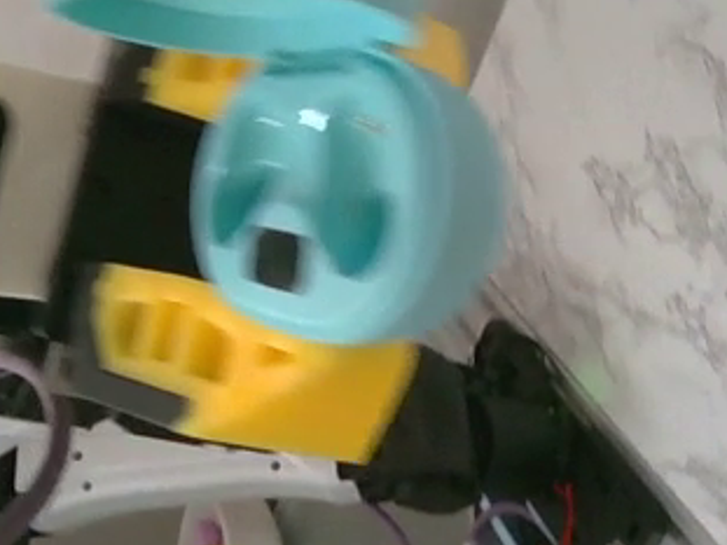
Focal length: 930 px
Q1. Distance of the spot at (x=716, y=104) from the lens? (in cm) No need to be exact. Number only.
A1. 51

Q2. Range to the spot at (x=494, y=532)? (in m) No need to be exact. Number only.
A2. 0.64

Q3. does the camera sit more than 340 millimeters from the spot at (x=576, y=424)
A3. yes

